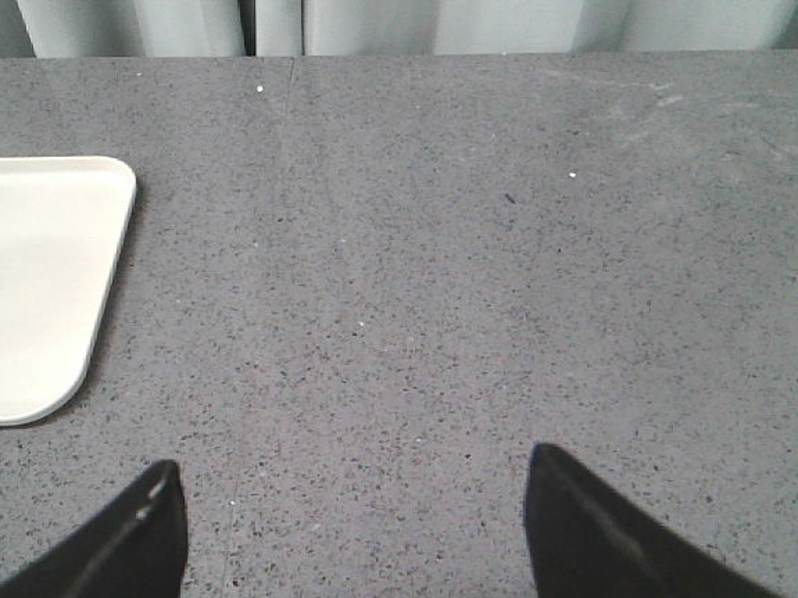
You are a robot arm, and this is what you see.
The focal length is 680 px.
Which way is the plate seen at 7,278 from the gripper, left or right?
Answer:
Left
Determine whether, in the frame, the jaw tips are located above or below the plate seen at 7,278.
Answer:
Below
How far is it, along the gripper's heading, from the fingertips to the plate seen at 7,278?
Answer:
Roughly 0.32 metres
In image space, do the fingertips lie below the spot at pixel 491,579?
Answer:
No
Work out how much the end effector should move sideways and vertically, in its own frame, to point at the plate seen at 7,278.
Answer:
Left 0.23 metres, down 0.06 metres
